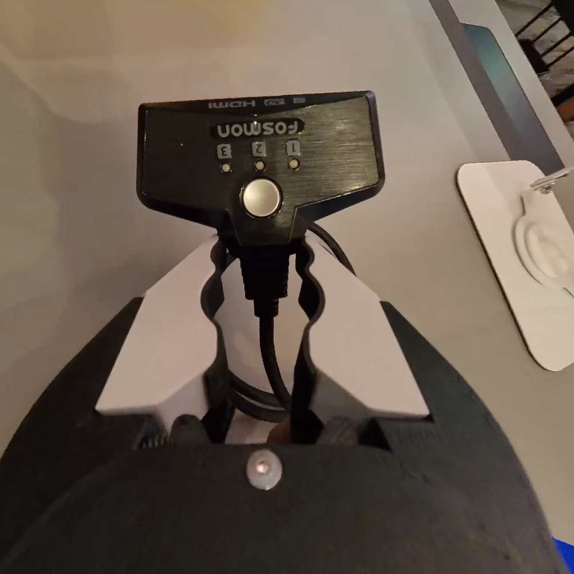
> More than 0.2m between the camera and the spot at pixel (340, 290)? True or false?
False
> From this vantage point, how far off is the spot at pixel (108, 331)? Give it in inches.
Roughly 3.1in
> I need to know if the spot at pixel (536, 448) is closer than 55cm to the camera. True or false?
True
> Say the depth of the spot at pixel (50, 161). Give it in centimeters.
Roughly 16.5cm
